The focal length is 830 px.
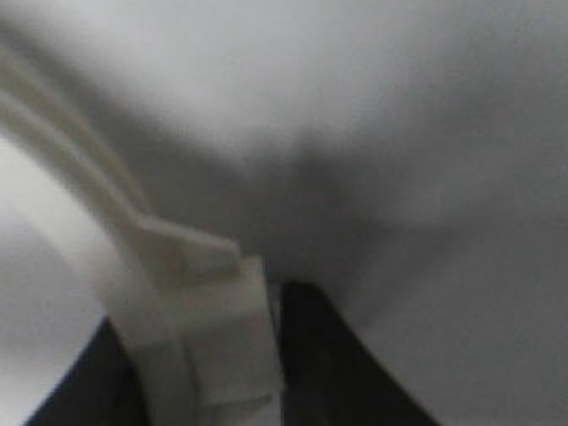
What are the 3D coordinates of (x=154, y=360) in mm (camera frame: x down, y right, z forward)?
(17, -15, 95)

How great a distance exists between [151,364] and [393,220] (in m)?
0.04

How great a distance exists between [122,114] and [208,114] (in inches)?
0.45

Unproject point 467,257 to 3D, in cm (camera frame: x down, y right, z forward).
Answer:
(0.6, 2.5, 12.0)

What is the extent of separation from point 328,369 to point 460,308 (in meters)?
0.04

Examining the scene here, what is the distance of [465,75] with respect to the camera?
10.7cm

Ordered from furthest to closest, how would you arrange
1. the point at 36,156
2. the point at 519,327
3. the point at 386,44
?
the point at 519,327 > the point at 386,44 > the point at 36,156

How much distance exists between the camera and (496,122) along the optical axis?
4.33 inches

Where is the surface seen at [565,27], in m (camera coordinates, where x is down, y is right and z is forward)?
(-0.023, 0.034, 0.104)

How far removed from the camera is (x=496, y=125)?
0.362 feet

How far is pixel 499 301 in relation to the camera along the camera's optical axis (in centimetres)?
12.3

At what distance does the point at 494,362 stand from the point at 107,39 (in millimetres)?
73

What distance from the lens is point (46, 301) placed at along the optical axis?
11.2 cm

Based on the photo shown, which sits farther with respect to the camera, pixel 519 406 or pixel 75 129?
pixel 519 406

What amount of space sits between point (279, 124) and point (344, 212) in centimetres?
1.6

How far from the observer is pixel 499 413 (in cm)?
13.3

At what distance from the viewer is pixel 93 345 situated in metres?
0.10

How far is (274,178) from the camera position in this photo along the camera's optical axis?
113 millimetres

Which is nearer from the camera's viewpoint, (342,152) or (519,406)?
(342,152)

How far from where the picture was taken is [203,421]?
10.0 cm

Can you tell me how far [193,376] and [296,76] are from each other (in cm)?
3.9

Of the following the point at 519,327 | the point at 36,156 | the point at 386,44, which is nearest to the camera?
the point at 36,156
